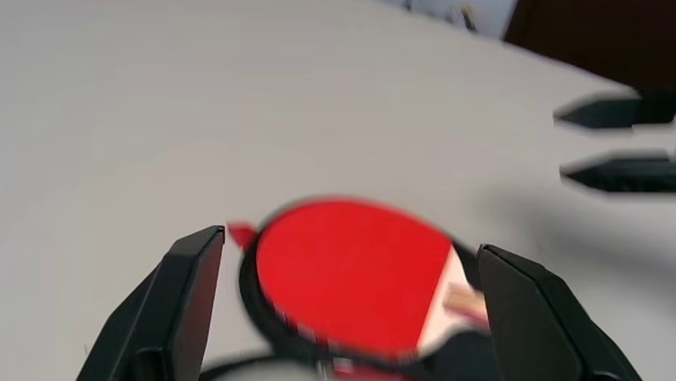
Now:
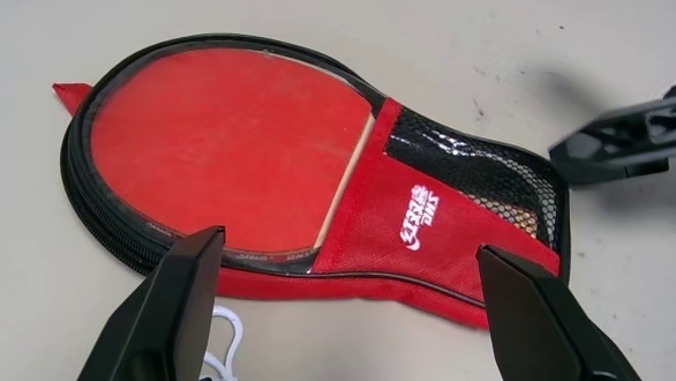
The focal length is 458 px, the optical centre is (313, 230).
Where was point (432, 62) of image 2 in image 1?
[497, 210]
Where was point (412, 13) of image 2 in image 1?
[480, 170]
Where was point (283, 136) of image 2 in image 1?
[390, 269]
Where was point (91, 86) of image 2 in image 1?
[255, 227]
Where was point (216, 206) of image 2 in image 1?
[347, 319]
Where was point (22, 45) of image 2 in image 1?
[208, 197]
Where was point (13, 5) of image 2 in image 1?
[200, 168]
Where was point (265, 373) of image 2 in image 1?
out of view
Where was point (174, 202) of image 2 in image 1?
[318, 314]
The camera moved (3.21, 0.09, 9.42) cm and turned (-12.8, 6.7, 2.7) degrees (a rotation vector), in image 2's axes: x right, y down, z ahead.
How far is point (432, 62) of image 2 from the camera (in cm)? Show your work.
Match in image 1: (497, 210)
Lens distortion: small
With the camera's turn undone = (497, 210) rotated by (12.8, -6.7, -2.7) degrees = (439, 100)
Shift in y = 100 − 62 = 38 px
Pixels from centre = 100 − 230 = -130 px
Depth = (focal length × move down − pixels from centre × move ahead) ÷ shift = (458 × 0.09 − (-130) × 9.42) ÷ 38 = (41.22 − (-1224.6)) ÷ 38 = 1265.82 ÷ 38 = 33.3 cm
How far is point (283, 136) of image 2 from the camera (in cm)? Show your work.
Match in image 1: (390, 269)
Lens distortion: small
With the camera's turn undone = (390, 269) rotated by (12.8, -6.7, -2.7) degrees = (335, 164)
Shift in x = 335 − 283 = 52 px
Pixels from centre = 335 − 313 = 22 px
Depth = (focal length × move right − pixels from centre × move ahead) ÷ shift = (458 × 3.21 − 22 × 9.42) ÷ 52 = (1470.18 − 207.24) ÷ 52 = 1262.94 ÷ 52 = 24.3 cm
